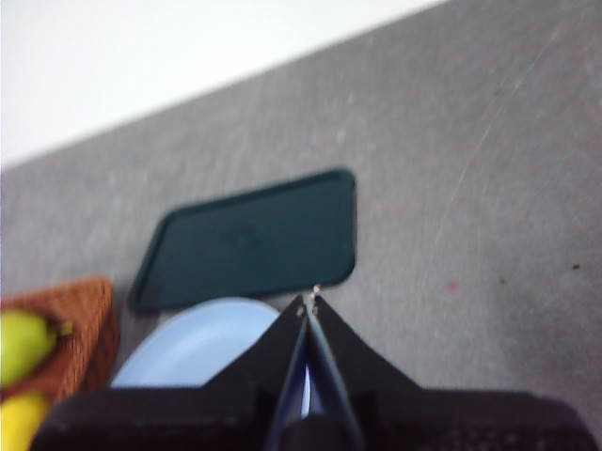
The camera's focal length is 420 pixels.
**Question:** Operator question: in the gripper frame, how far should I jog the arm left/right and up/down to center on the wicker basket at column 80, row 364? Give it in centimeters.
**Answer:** Left: 20.3 centimeters, down: 18.1 centimeters

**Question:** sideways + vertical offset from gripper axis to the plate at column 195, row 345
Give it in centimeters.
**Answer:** Left: 11.1 centimeters, down: 18.8 centimeters

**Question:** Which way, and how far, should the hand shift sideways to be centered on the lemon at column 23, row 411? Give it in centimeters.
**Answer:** Left: 26.1 centimeters

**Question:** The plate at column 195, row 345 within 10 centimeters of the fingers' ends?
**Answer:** No

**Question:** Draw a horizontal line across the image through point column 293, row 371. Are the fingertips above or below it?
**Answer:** Above

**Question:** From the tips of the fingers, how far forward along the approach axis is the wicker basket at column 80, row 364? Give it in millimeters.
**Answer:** 205 millimeters

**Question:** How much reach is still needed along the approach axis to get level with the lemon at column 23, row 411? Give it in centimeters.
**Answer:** 19.6 centimeters

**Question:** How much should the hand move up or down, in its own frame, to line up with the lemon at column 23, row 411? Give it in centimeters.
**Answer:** Down: 22.8 centimeters

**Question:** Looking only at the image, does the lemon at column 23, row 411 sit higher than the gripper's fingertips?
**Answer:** No

